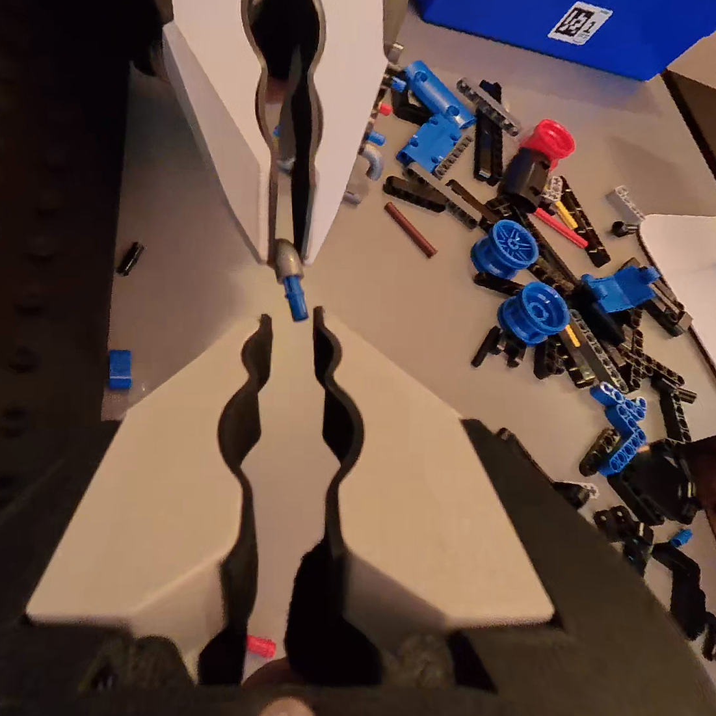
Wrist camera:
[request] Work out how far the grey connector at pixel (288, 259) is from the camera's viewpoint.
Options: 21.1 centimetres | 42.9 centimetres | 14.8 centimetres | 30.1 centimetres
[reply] 14.8 centimetres
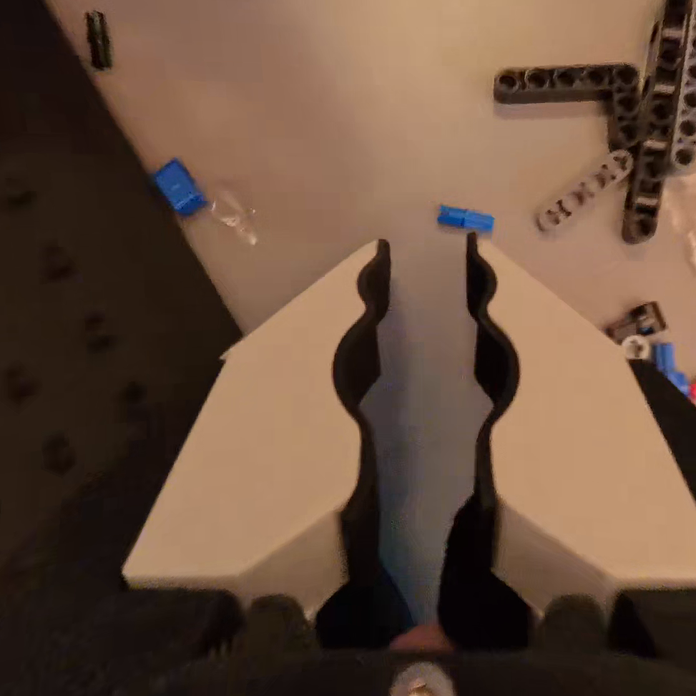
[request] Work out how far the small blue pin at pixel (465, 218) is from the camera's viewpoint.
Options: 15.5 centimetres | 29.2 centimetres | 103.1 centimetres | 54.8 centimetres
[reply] 15.5 centimetres
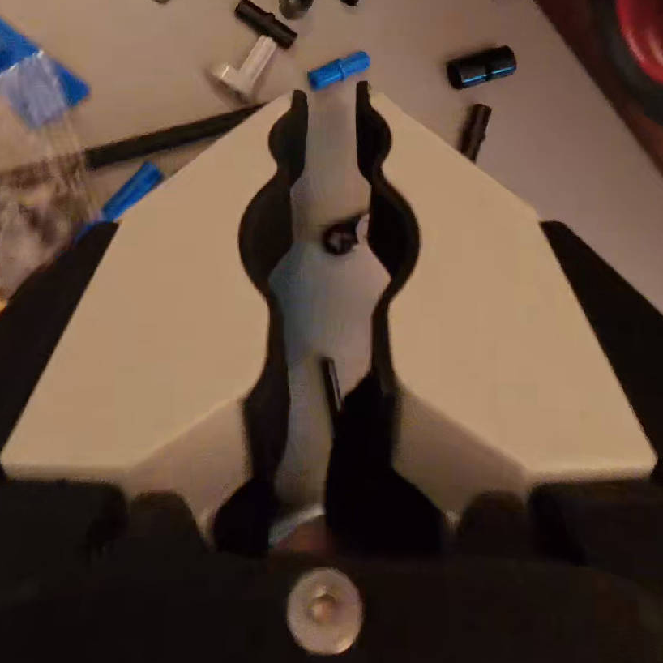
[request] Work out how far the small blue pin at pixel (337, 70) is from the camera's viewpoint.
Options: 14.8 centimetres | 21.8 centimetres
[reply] 14.8 centimetres
